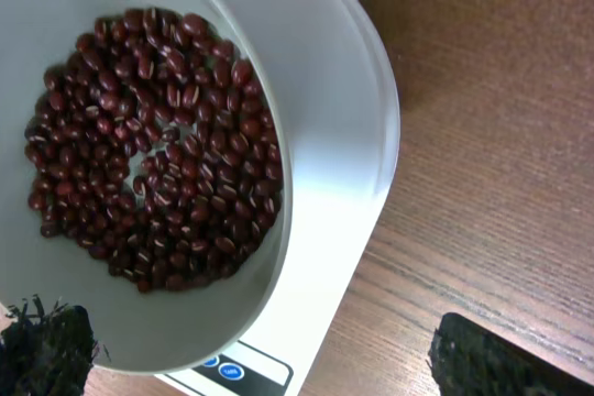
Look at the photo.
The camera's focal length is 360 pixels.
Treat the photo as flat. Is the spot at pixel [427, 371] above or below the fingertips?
below
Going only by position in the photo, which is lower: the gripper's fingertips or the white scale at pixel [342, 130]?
the gripper's fingertips
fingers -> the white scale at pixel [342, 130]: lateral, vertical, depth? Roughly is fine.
right: 24 mm, up: 43 mm, forward: 41 mm
